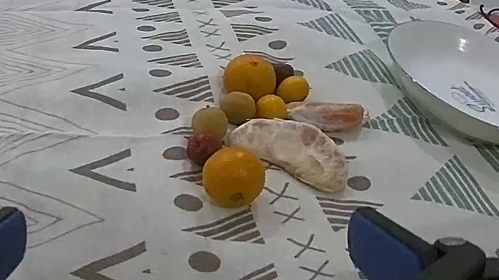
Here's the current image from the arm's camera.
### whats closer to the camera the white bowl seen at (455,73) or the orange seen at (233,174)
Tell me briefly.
That's the orange.

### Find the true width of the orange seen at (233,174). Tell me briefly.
I'd say 39 millimetres.

